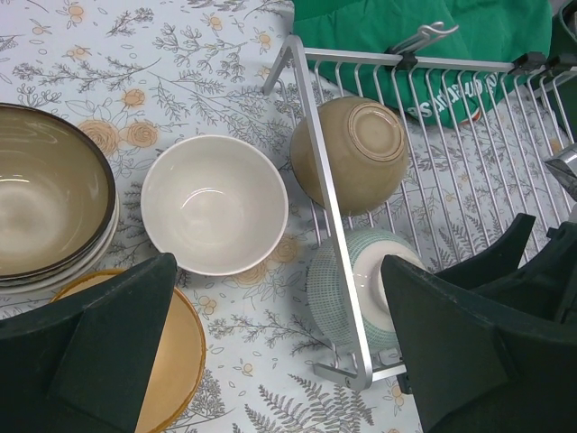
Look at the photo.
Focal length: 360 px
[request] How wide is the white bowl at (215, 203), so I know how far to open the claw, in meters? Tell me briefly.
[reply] Measured across, the white bowl at (215, 203) comes to 0.114 m.
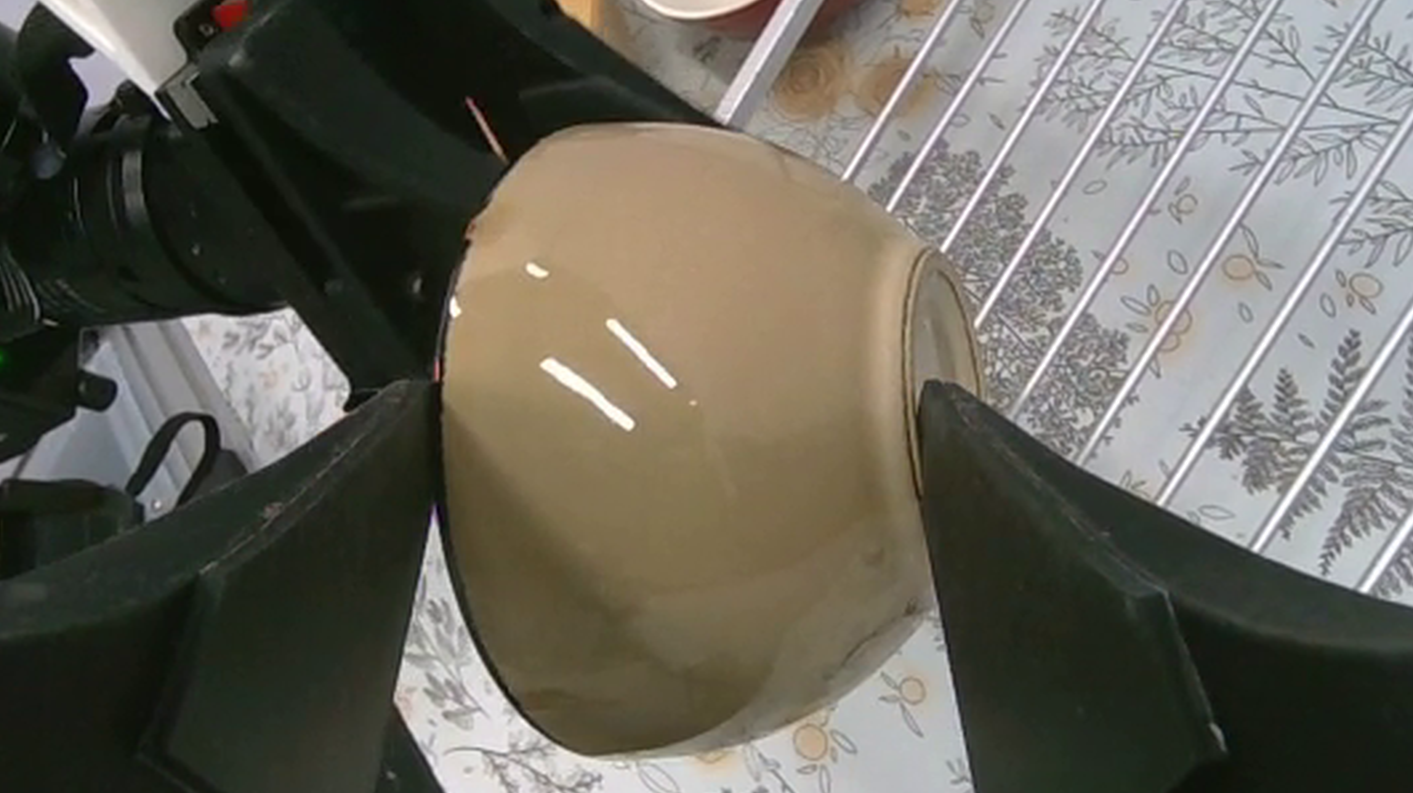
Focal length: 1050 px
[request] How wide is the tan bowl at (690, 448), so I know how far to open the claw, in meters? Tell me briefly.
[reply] Measured across, the tan bowl at (690, 448) comes to 0.068 m.
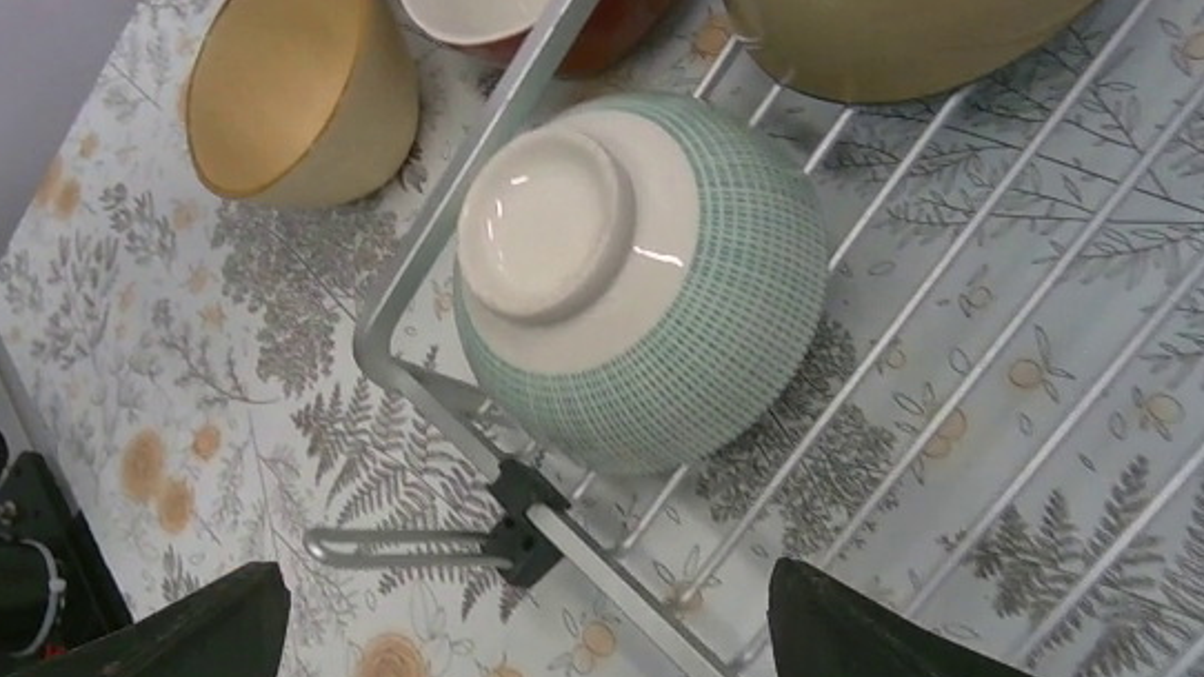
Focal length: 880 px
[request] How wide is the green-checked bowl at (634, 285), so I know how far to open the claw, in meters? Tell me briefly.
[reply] Measured across, the green-checked bowl at (634, 285) comes to 0.097 m.
